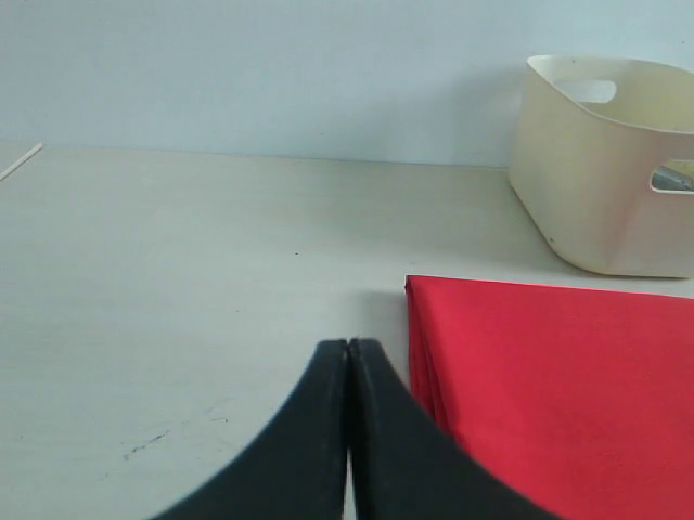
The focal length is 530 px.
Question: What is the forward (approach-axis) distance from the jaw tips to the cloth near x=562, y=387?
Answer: Approx. 17.5 cm.

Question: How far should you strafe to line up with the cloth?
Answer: 13.1 cm right.

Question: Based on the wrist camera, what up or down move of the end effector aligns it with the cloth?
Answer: Target offset 13.1 cm down.

